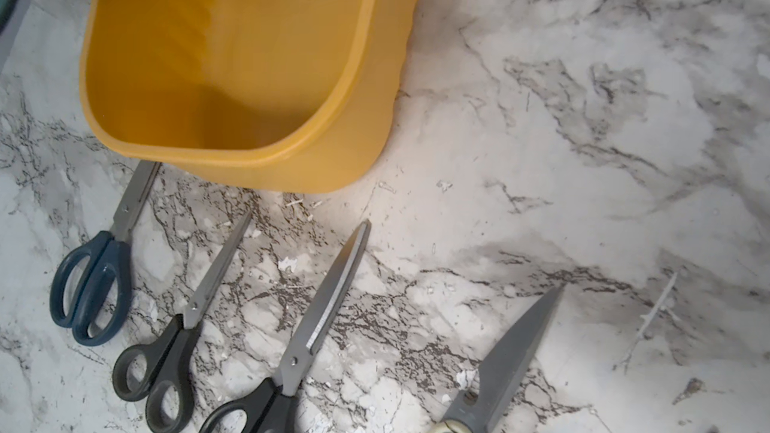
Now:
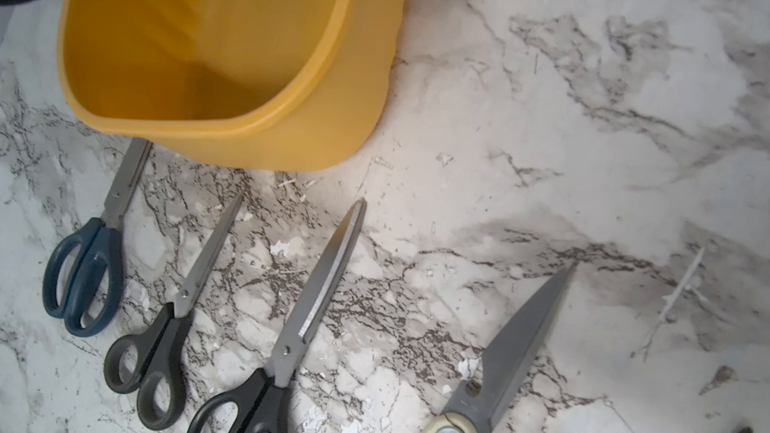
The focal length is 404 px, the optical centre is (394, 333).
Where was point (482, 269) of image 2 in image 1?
[479, 288]
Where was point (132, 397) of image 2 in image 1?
[139, 405]
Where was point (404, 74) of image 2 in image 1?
[407, 106]
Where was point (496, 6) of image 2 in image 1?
[492, 48]
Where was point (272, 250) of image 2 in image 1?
[279, 265]
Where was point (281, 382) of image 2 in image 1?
[288, 391]
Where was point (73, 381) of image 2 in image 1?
[79, 389]
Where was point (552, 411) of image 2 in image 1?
[542, 419]
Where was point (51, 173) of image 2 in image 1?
[57, 186]
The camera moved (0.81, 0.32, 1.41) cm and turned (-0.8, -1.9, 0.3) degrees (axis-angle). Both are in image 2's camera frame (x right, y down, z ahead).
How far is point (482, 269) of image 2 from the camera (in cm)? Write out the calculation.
In image 1: (479, 288)
Lens distortion: small
Without the rotation = (479, 288) rotated by (0.8, 1.9, -0.3) degrees = (493, 281)
Disparity in y = 281 - 269 = 12 px
Pixels from centre = 281 - 333 = -52 px
Depth = (focal length * move down - pixels from centre * move ahead) / disparity = (404 * 0.32 - (-52) * 1.41) / 12 = (129.28 - (-73.32)) / 12 = 202.6 / 12 = 16.9 cm
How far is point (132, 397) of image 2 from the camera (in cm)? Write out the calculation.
In image 1: (139, 405)
Lens distortion: small
Without the rotation = (139, 405) rotated by (0.8, 1.9, -0.3) degrees = (158, 399)
Disparity in x = 158 - 132 = 26 px
Pixels from centre = 158 - 394 = -236 px
Depth = (focal length * move right - pixels from centre * move ahead) / disparity = (404 * 0.81 - (-236) * 1.41) / 26 = (327.24 - (-332.76)) / 26 = 660 / 26 = 25.4 cm
